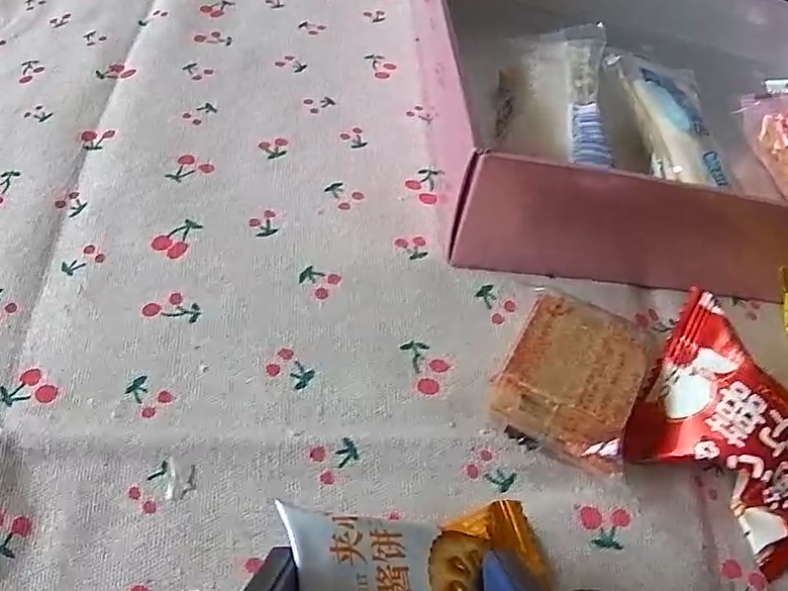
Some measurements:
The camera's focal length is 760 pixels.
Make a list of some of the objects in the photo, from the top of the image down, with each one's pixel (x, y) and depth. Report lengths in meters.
clear plastic snack packet: [548, 103]; 0.248 m
clear plastic snack packet: [664, 105]; 0.269 m
clear plastic snack packet: [571, 381]; 0.190 m

